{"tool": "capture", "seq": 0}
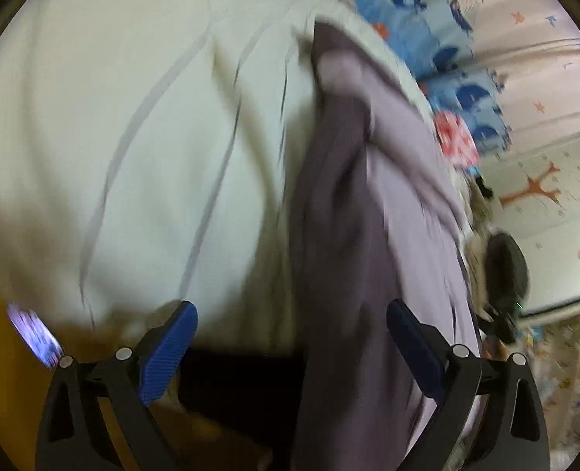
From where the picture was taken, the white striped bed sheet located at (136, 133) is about 9.1 centimetres away.
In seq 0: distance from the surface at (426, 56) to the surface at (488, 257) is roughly 101.7 centimetres
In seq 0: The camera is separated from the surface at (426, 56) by 81.3 centimetres.
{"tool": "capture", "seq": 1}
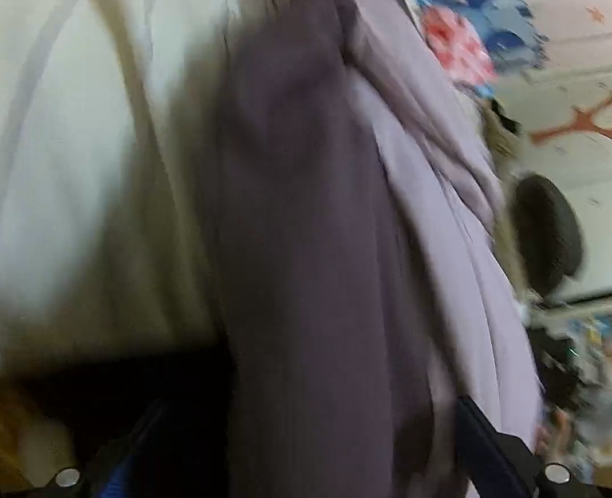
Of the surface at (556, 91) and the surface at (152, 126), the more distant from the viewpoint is the surface at (556, 91).
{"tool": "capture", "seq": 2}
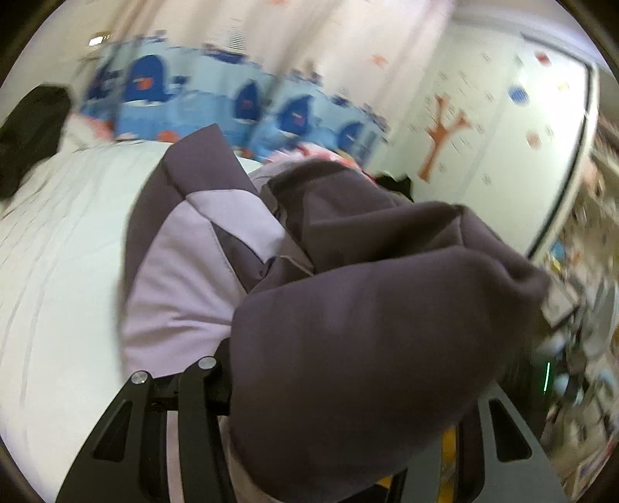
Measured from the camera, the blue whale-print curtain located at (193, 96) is 81.7 centimetres away.
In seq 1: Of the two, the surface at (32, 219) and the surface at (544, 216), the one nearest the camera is the surface at (32, 219).
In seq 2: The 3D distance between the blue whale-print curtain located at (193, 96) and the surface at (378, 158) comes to 139.5 centimetres.
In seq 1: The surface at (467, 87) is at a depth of 112.7 centimetres.
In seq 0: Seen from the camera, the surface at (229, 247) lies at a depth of 12.9 centimetres.
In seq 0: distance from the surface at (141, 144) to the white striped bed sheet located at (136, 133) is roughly 0.7 centimetres
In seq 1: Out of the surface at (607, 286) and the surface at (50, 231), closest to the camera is the surface at (50, 231).
